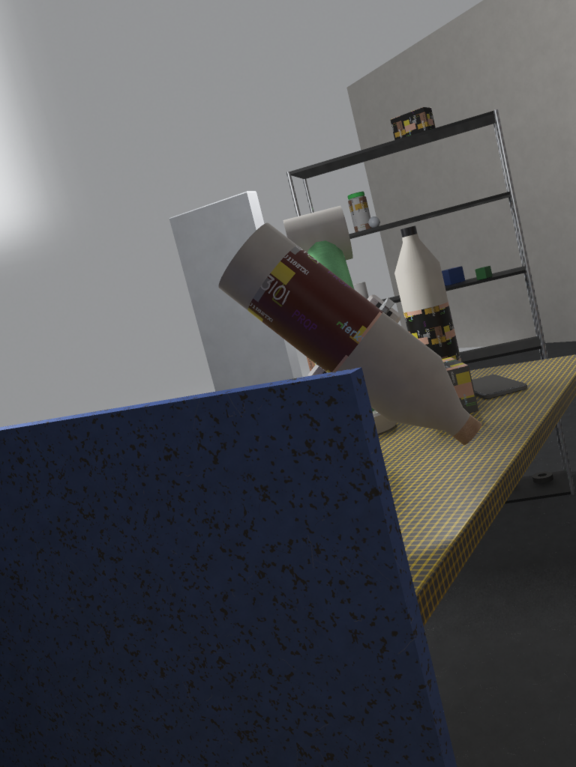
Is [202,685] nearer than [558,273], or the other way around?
[202,685]

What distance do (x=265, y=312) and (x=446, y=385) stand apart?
0.663 feet

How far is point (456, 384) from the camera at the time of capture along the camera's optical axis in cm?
113.9

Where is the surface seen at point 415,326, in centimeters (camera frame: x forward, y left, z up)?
(140.1, -24.5, 10.8)

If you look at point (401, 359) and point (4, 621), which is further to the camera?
point (4, 621)

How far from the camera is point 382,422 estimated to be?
1151 millimetres

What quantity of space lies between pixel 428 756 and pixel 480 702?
1038 millimetres

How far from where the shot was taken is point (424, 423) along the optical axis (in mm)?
767

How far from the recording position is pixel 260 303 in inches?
29.83

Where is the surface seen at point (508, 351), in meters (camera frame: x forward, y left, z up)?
(2.454, -0.741, 0.107)

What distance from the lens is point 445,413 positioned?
2.489ft

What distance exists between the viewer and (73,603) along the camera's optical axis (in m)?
0.75

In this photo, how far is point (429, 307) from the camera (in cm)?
138.3

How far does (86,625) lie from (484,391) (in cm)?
76.4

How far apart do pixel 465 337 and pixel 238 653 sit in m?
5.89

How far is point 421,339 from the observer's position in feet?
4.59

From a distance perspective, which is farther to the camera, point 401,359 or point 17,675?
point 17,675
